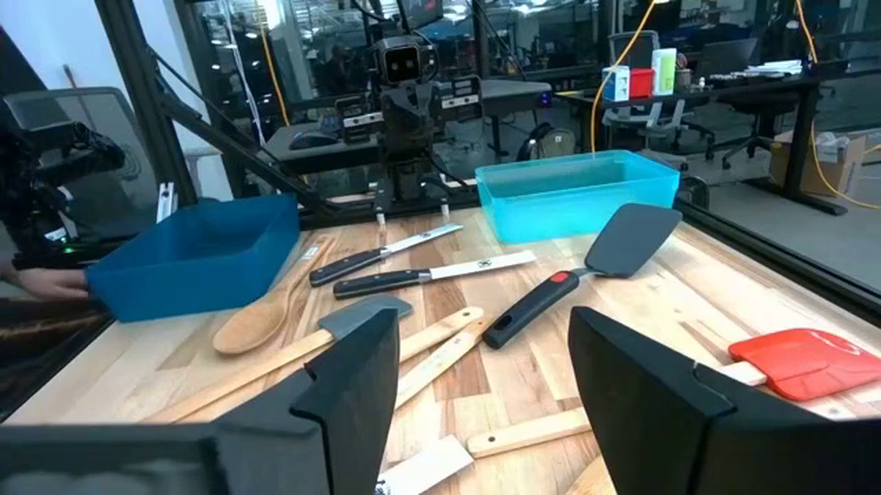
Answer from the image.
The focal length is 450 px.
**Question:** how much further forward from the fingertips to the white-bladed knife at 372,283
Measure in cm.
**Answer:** Roughly 37.3 centimeters

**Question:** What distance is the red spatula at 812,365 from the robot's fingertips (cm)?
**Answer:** Roughly 33.0 centimeters

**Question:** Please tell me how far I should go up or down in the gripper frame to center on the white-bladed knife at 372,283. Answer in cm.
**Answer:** 16.6 centimeters down

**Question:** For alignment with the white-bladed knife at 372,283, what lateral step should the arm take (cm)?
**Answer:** 10.1 centimeters to the left

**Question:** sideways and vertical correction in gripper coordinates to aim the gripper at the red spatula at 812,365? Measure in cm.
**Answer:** 24.9 centimeters to the right and 13.4 centimeters down

